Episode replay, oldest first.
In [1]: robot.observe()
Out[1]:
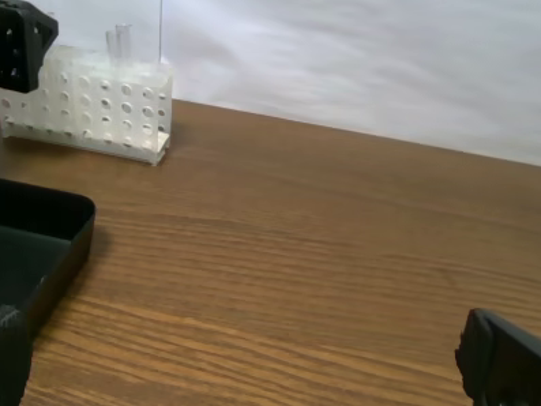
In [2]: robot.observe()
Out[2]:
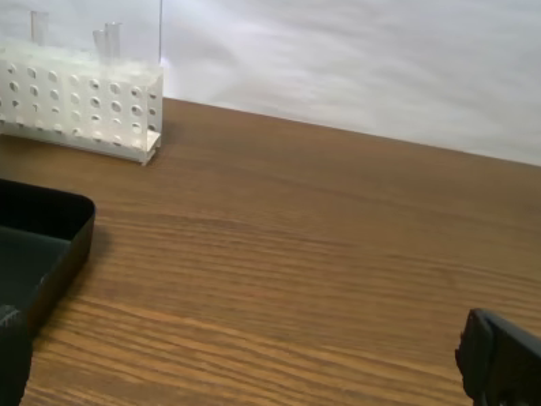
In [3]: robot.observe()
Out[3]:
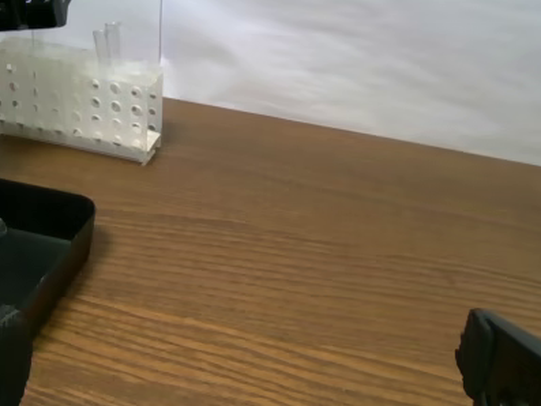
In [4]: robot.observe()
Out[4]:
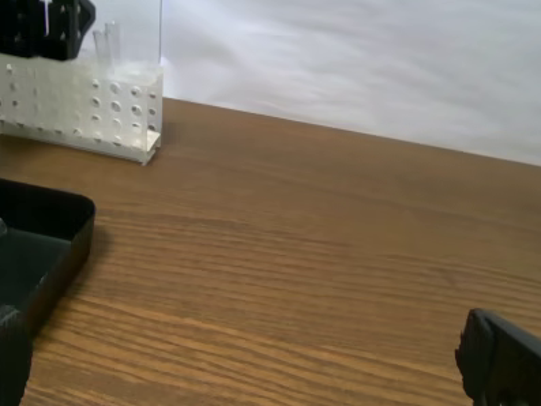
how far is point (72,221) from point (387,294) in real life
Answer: ~0.261 metres
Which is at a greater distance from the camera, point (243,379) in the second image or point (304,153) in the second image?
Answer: point (304,153) in the second image
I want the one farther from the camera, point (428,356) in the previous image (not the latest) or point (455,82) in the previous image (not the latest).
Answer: point (455,82) in the previous image (not the latest)
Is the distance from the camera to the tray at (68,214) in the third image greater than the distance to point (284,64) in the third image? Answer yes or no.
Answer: no
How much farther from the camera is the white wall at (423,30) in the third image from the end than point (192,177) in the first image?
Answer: 0.088 metres
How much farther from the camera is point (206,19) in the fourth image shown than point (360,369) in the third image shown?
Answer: 0.260 metres
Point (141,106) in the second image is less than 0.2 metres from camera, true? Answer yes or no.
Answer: no
